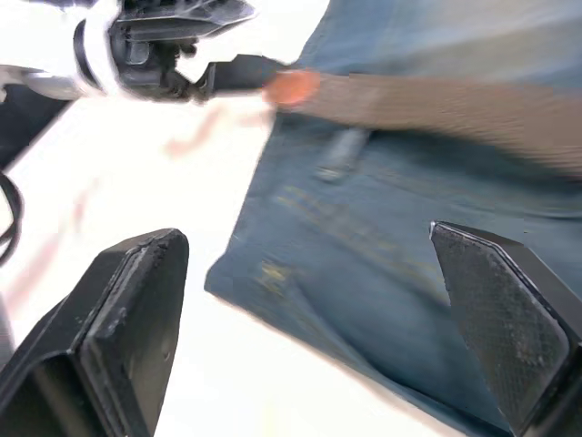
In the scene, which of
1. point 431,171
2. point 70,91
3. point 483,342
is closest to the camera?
point 483,342

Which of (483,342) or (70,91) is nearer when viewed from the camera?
(483,342)

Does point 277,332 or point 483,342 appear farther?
point 277,332

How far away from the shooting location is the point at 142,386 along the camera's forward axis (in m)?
0.065

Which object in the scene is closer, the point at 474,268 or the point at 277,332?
the point at 474,268

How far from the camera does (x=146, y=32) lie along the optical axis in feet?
0.633

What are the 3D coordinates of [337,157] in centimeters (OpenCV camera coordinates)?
(2.9, -3.6, 22.0)

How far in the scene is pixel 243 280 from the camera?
21.5cm

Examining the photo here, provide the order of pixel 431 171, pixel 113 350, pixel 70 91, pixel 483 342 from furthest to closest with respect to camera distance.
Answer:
1. pixel 70 91
2. pixel 431 171
3. pixel 483 342
4. pixel 113 350

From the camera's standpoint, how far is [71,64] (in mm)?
227

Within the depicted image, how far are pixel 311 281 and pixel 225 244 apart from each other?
7.4 cm

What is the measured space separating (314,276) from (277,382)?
0.060 m

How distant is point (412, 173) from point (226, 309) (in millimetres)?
138

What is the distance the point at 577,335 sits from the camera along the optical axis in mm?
54

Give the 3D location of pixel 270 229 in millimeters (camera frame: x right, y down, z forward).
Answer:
(-13, 9, 225)

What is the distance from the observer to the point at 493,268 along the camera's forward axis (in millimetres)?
71

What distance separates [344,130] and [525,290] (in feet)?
0.572

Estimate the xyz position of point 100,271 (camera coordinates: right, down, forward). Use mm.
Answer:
(-36, 11, 68)

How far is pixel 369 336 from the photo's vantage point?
0.549 ft

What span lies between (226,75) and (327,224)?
133 millimetres

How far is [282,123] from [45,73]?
164 millimetres

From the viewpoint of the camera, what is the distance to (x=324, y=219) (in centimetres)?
20.7

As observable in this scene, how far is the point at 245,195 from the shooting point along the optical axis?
257 mm
